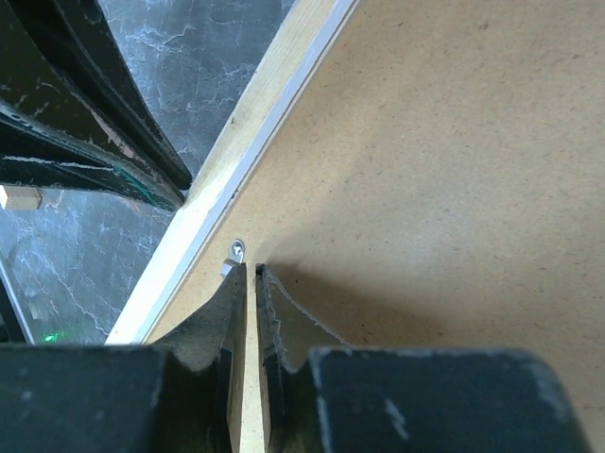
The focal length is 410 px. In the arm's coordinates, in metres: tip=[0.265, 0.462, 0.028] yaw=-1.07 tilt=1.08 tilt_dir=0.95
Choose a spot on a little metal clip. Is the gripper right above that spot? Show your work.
Little metal clip: pixel (236, 250)
Spot straight below the gripper: (263, 272)
Error right in the picture ≈ -0.013 m
Error up in the picture ≈ 0.008 m
Picture right, in the arm's axes = (cos(yaw), sin(yaw)) = (cos(-1.07), sin(-1.07)) = (0.480, -0.877)
Picture up, in the arm's axes = (-sin(yaw), cos(yaw)) = (0.877, 0.480)
Move = error right · picture right + error up · picture up = -0.013 · (0.480, -0.877) + 0.008 · (0.877, 0.480) = (0.001, 0.015) m
Goal = tip + move = (0.265, 0.462) + (0.001, 0.015) = (0.266, 0.477) m
Length of the move = √(0.001² + 0.015²) = 0.015 m
Lined up (within 0.02 m)? 0.015 < 0.02, so yes
